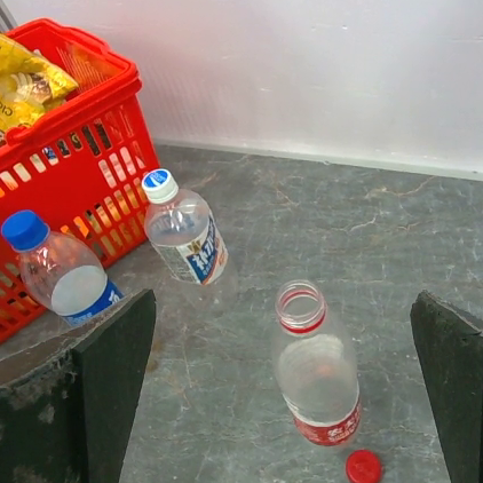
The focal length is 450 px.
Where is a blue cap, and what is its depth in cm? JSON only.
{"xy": [24, 229], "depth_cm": 35.2}
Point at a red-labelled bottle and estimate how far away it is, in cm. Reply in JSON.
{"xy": [315, 359], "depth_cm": 30.0}
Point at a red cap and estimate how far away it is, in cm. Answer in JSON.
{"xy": [363, 464], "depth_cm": 40.5}
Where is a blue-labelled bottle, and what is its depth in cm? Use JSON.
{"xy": [63, 274], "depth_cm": 38.5}
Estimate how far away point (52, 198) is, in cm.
51.5
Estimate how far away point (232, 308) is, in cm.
55.9
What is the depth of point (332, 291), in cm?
54.9
